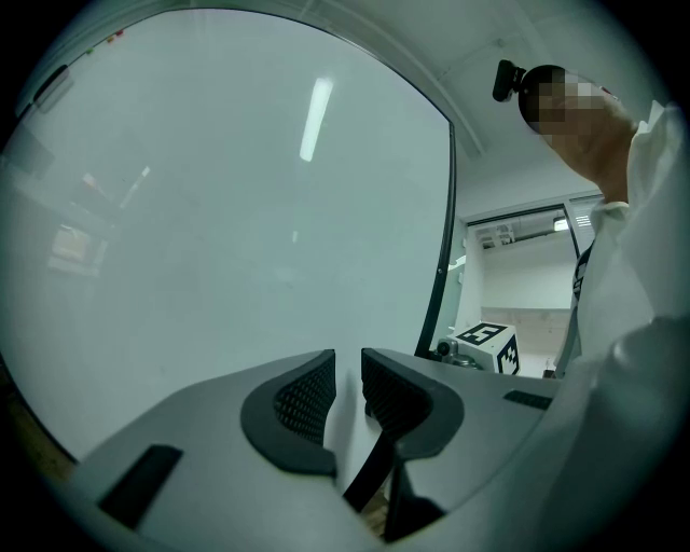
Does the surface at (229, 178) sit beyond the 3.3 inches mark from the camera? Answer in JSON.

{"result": true}

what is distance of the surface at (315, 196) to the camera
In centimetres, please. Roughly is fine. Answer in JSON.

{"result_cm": 22}

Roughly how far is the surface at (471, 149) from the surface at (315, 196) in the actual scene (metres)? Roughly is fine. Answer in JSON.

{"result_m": 2.16}

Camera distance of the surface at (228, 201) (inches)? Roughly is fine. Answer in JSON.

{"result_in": 6}

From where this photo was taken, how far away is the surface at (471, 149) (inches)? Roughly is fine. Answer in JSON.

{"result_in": 50}

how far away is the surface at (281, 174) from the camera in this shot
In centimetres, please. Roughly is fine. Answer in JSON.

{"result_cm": 20}

